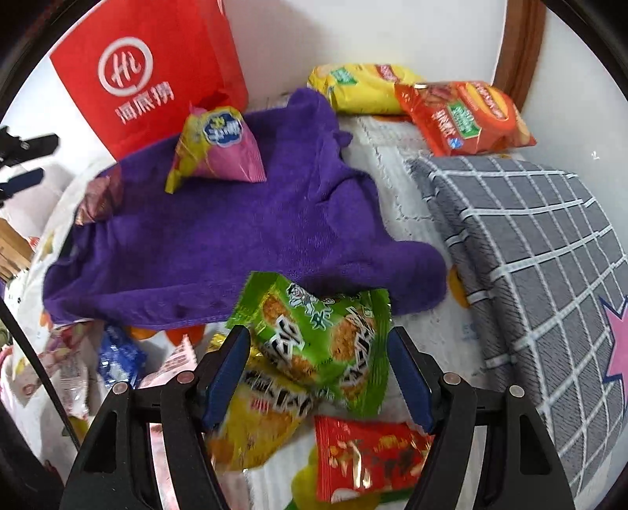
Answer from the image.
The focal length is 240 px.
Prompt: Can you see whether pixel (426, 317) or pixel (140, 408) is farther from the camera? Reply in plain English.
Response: Pixel (426, 317) is the more distant one.

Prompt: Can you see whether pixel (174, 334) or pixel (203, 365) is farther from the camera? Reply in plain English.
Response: Pixel (174, 334) is the more distant one.

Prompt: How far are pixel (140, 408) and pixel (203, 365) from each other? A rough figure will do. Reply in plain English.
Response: It comes to 3 cm.

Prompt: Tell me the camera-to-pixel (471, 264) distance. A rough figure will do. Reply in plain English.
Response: It's 13 cm away.

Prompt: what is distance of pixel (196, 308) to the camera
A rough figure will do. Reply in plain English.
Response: It's 13 cm away.

